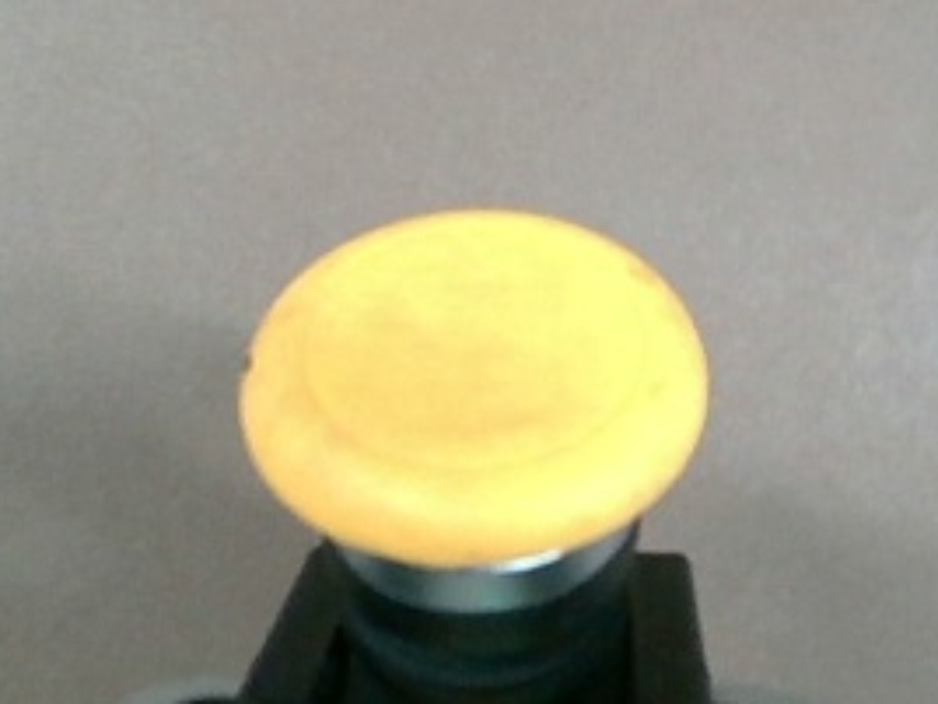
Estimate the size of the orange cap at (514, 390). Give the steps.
Actual span ≈ 3.8 cm
Opposite edges: (239, 390), (708, 390)
Apparent span = 708 - 239 = 469 px
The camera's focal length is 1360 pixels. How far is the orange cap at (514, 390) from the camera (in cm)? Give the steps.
Distance from the camera = focal length · actual span / apparent span = 1360 · 3.8 / 469 = 11.0 cm
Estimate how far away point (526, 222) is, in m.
0.123
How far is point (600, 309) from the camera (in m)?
0.115
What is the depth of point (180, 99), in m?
0.233
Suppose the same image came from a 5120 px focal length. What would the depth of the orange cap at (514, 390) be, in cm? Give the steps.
Distance from the camera = focal length · actual span / apparent span = 5120 · 3.8 / 469 = 41.5 cm
